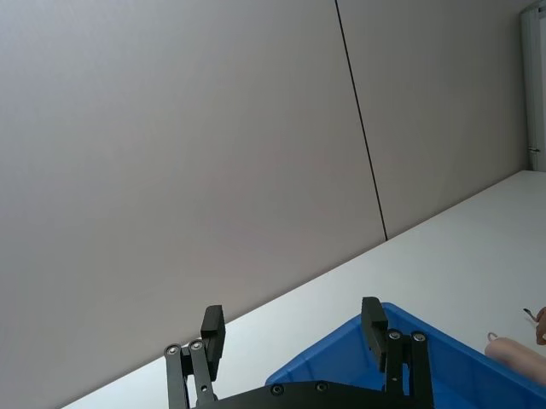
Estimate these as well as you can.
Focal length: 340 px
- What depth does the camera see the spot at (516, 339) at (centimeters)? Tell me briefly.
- The camera is separated from the spot at (516, 339) by 39.0 cm.
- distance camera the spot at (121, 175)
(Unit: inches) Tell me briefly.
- In camera coordinates, the spot at (121, 175) has a depth of 18.8 in.
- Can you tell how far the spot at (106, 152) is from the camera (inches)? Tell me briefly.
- The spot at (106, 152) lies at roughly 18.3 in from the camera.
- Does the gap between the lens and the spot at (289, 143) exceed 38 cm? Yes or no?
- Yes
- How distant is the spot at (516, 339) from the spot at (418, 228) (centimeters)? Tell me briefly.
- Measured in 3D, the distance from the spot at (418, 228) to the spot at (516, 339) is 32.0 cm.
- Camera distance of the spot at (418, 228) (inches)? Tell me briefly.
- The spot at (418, 228) has a depth from the camera of 27.3 in.
